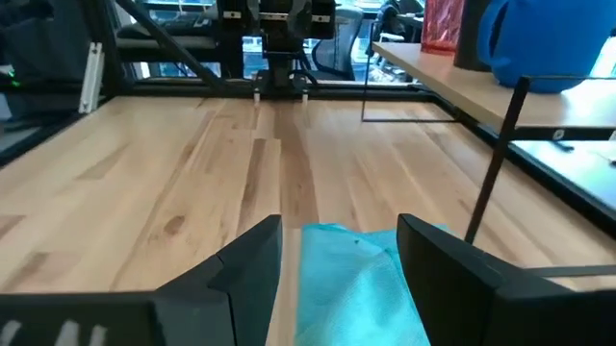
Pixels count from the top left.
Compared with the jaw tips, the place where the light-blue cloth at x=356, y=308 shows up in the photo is lower.
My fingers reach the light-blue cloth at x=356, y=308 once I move 0.9 in to the right, 5.1 in down and 3.8 in forward.
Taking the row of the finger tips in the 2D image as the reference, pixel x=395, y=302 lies below it.
